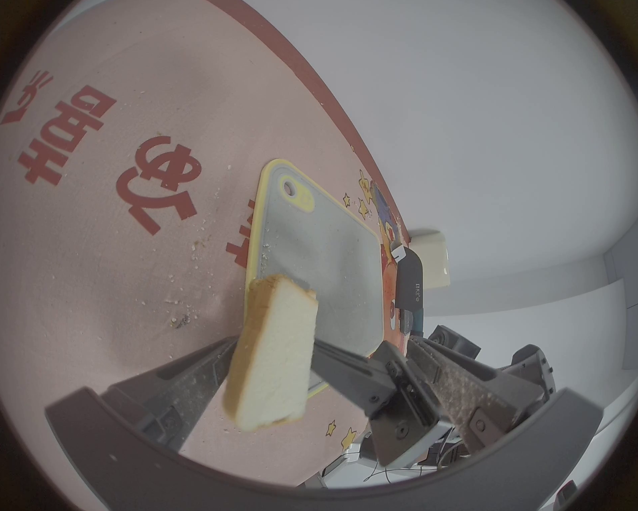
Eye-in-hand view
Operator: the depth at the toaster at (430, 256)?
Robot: ~66.0 cm.
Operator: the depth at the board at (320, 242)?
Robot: ~16.6 cm.
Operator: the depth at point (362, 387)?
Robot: ~9.4 cm.
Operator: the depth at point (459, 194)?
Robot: ~47.4 cm.
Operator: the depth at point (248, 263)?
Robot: ~10.3 cm.
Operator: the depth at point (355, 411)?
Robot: ~18.3 cm.
